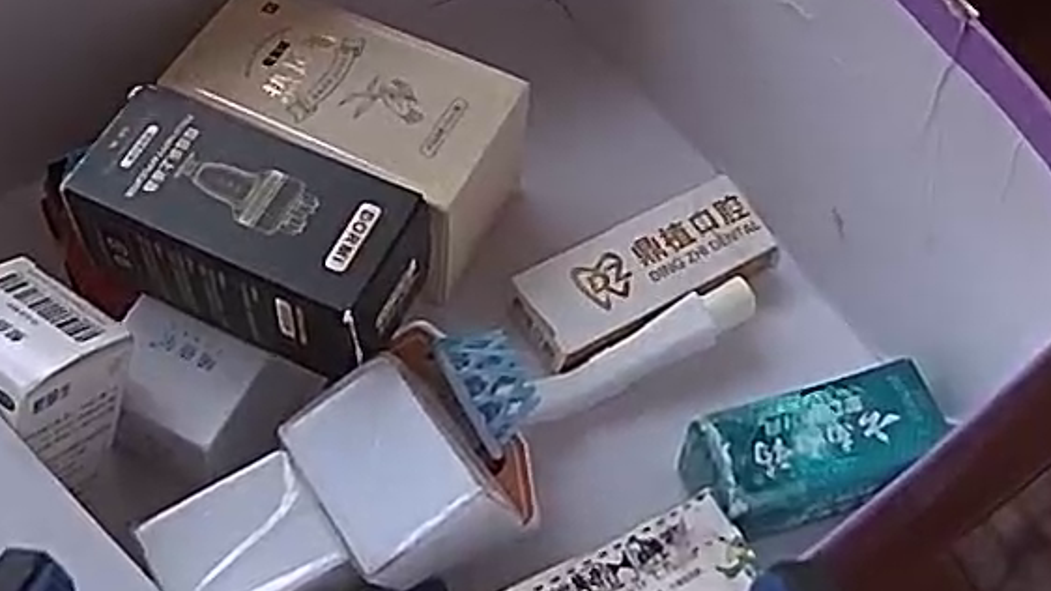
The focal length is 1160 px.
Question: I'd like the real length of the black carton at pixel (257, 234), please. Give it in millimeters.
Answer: 89

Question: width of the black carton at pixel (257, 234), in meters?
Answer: 0.049

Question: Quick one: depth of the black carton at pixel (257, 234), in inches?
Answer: 10.4

